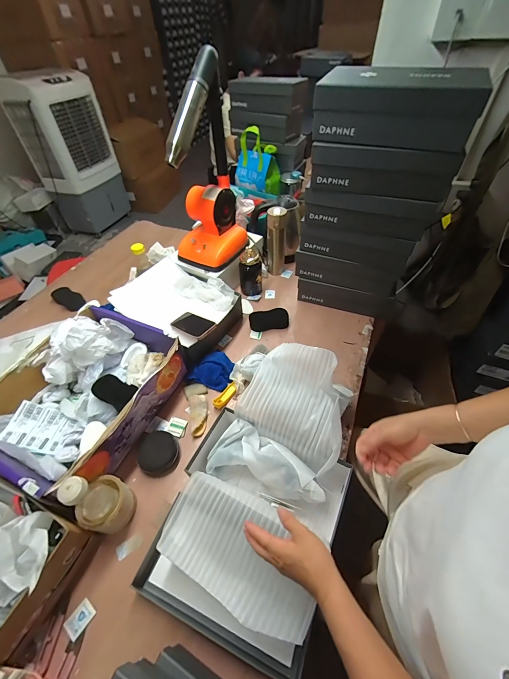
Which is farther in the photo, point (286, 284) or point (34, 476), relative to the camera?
point (286, 284)

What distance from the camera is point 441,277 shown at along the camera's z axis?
3.308 ft

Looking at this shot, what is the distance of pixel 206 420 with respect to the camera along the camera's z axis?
0.713 meters

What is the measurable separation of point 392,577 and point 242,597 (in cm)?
23.5

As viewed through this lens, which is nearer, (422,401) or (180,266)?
(180,266)

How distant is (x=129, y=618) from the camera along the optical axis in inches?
19.55

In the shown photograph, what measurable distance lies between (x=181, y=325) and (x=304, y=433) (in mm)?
476

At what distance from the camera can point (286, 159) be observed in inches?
50.08

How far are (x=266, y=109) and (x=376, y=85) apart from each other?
855 mm

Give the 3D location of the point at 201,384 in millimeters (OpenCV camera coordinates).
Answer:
(-146, 122, 782)

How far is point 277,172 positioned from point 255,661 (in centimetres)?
147.6

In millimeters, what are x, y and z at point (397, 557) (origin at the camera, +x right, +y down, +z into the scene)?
(200, 303, 399)

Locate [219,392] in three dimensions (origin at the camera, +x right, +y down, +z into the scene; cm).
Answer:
(-9.6, 14.4, 77.7)

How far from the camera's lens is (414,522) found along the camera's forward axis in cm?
36.1

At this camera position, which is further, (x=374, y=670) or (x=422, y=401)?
(x=422, y=401)

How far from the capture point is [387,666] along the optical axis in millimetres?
302

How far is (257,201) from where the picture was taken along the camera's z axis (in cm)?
117.0

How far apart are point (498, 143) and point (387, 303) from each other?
1.566ft

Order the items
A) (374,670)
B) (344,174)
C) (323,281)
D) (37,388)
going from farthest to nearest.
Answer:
(323,281), (37,388), (344,174), (374,670)

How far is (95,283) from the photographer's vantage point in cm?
124.3

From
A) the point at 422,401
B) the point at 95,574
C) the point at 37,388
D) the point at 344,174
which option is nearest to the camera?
the point at 95,574

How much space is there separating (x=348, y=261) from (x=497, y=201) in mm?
479

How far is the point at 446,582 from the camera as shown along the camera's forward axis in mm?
247
